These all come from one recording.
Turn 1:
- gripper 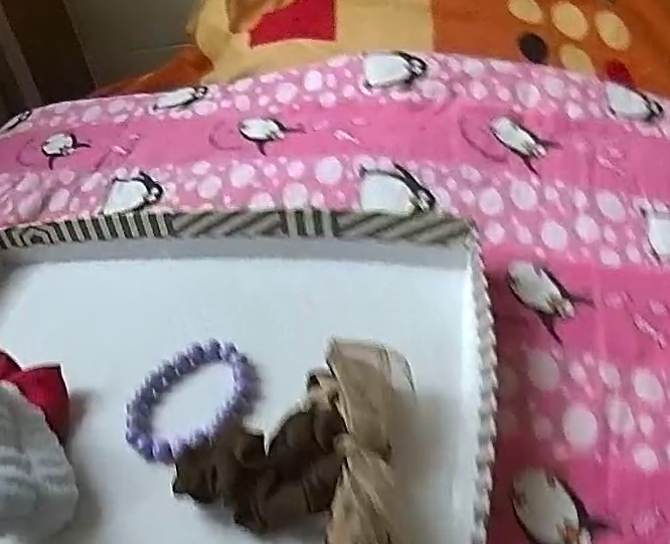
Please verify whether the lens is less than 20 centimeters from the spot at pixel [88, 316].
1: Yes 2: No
2
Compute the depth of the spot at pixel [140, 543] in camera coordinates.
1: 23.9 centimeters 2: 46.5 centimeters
1
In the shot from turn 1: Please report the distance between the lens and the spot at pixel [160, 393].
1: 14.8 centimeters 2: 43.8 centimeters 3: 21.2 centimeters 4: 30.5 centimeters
4
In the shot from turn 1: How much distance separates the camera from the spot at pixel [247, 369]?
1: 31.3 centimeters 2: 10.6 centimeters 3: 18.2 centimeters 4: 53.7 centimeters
1
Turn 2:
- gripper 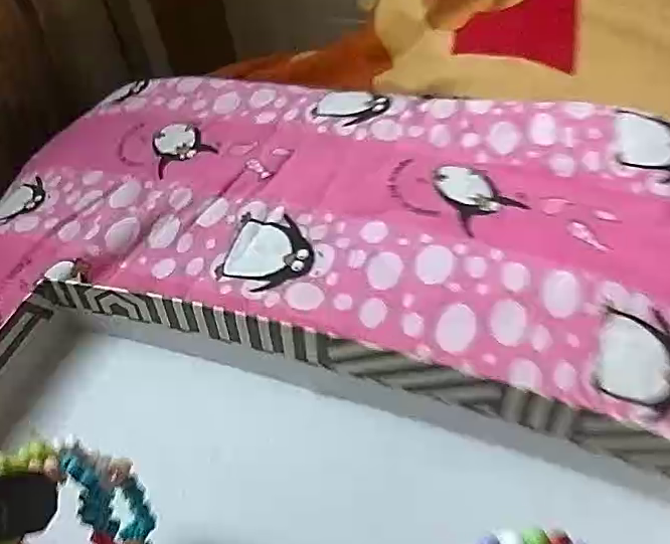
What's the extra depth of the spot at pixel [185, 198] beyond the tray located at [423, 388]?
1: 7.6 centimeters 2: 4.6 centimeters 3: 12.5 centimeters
3
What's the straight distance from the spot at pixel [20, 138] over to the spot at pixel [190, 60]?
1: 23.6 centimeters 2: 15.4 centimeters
1
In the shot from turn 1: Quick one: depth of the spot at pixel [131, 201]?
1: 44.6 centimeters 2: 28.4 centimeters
1
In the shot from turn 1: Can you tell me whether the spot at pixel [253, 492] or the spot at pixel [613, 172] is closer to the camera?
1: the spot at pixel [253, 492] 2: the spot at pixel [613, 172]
1
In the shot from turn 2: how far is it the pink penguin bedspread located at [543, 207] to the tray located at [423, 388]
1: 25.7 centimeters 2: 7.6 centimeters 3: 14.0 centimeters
3
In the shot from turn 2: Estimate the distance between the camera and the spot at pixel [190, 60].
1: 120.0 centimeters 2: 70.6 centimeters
2
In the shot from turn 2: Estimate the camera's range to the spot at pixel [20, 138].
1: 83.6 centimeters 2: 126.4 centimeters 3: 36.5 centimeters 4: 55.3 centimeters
4
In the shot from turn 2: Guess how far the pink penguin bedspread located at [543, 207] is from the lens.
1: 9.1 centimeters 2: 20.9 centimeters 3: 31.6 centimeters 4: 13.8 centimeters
3
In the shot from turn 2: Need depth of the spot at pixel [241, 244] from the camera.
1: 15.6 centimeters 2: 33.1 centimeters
2
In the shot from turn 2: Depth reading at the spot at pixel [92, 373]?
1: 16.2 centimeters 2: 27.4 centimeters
2
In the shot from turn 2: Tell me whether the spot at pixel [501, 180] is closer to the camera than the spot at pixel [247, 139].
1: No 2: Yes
2
